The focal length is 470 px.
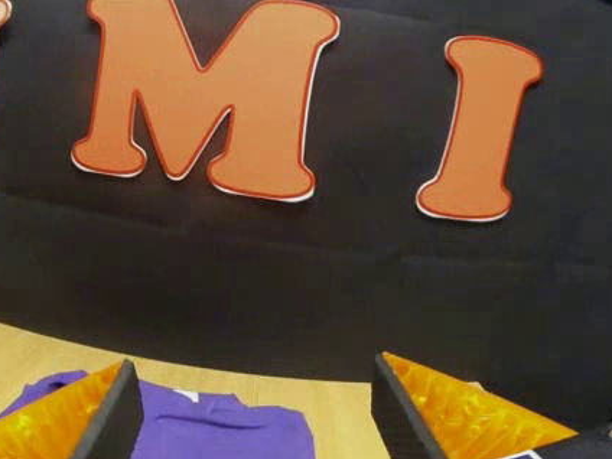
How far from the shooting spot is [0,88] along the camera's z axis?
1.863 ft

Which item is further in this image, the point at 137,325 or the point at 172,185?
the point at 137,325

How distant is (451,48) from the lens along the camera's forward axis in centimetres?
58.9

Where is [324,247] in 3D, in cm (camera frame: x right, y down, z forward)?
(2.8, 3.1, 69.0)

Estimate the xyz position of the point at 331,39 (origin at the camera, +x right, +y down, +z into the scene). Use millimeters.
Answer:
(40, -286, 573)

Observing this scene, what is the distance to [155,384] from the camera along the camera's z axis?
68.9 cm

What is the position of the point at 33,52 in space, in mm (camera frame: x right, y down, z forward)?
(-401, -293, 554)

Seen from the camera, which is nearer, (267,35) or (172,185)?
(267,35)

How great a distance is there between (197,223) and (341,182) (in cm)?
21.9

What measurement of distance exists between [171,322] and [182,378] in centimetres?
11.7

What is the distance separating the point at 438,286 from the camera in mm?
732

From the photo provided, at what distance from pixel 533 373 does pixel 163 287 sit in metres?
0.728

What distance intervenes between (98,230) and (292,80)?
39.0cm

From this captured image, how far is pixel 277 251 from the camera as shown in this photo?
0.690m

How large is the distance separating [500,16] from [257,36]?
36.4cm

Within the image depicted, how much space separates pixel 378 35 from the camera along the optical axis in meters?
0.578

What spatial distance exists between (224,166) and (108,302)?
13.55 inches

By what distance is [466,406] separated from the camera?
114 millimetres

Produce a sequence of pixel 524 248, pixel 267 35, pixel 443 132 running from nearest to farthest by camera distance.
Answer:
pixel 267 35
pixel 443 132
pixel 524 248

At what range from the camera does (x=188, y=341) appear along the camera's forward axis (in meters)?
0.769

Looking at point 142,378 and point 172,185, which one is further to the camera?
point 142,378

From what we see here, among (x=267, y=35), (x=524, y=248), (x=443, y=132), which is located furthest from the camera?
(x=524, y=248)

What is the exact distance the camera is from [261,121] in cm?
60.3
